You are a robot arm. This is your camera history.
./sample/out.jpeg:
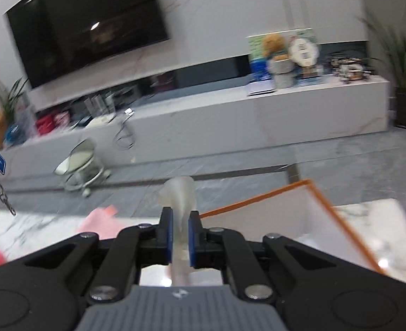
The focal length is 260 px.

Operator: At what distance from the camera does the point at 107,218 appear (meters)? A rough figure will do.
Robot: Around 0.5 m.
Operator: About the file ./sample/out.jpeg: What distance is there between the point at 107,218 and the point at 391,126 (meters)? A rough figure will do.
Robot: Around 1.6 m.
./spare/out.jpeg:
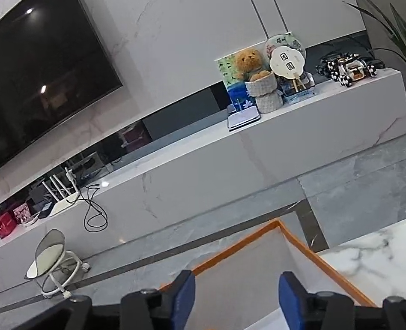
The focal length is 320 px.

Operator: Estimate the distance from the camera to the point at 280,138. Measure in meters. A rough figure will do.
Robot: Around 1.3 m.
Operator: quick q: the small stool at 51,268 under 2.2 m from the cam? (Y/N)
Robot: Y.
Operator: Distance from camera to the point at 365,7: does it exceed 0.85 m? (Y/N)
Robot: Y.
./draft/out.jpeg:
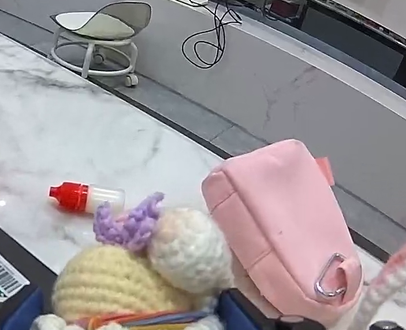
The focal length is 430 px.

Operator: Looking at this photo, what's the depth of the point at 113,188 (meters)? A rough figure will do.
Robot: Around 0.3 m.
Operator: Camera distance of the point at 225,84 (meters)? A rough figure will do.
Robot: Around 1.4 m.
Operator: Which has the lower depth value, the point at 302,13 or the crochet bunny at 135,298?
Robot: The crochet bunny at 135,298.
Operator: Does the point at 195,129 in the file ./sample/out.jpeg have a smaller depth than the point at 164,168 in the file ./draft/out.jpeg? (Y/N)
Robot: N.
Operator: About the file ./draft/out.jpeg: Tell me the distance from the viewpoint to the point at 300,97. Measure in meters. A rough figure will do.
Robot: Around 1.3 m.
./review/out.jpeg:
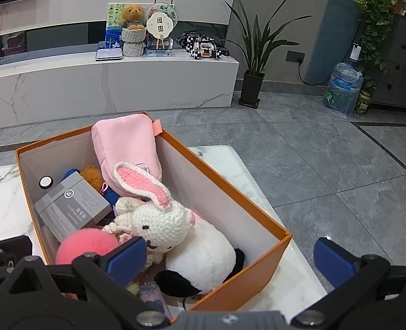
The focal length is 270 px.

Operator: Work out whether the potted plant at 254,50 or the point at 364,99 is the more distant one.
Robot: The point at 364,99.
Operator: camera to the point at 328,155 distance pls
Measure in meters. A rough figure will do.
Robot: Around 1.4 m.
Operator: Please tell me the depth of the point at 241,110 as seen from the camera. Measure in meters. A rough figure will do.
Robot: Around 1.7 m.
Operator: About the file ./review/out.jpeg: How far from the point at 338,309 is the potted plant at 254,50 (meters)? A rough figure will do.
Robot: Around 1.7 m.
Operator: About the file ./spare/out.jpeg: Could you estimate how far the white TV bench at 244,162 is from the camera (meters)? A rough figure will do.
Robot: Around 1.4 m.
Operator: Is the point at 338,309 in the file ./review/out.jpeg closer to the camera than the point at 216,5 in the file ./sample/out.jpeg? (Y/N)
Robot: Y.
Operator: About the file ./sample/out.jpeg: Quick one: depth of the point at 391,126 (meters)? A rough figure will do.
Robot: Around 1.3 m.
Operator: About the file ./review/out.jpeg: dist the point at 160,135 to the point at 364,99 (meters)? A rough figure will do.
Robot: Around 2.1 m.
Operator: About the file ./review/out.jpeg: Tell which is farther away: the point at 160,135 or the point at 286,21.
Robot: The point at 286,21.
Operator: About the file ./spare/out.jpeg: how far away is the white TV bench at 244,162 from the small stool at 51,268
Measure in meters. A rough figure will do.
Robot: Around 1.0 m.
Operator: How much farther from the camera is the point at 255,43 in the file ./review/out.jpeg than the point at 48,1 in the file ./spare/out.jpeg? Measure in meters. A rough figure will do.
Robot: 0.3 m.
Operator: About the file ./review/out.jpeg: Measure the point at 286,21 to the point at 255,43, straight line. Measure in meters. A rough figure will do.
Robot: Around 0.4 m.
